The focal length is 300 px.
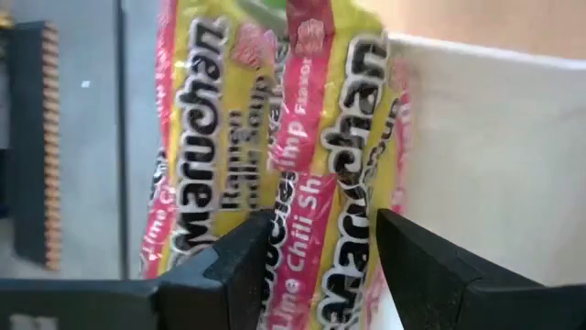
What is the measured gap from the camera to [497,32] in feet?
0.49

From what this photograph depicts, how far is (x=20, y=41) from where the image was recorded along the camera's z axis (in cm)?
176.3

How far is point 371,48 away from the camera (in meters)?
0.08

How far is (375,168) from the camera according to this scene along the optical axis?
9.5 centimetres

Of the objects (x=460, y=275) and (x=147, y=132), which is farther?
(x=147, y=132)

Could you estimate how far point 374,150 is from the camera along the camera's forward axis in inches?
3.47

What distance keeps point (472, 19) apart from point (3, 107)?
2.64m

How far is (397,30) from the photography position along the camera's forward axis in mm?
169

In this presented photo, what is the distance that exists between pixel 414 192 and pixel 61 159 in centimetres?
206.9

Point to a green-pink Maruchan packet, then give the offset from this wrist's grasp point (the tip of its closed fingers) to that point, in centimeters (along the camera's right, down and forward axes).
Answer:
(302, 137), offset (-0.8, -2.7, -2.8)

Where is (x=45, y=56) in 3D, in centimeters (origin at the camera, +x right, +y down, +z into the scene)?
(-143.5, -64.0, 168.1)

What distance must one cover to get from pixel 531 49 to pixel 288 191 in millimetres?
148

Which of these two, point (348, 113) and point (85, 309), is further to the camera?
point (348, 113)

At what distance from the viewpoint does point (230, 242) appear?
0.252 feet

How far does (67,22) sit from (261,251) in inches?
82.69

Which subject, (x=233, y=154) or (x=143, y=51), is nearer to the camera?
(x=233, y=154)

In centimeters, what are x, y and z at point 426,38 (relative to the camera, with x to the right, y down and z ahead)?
(7.3, -7.2, 16.4)

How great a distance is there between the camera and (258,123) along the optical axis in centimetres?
10.4
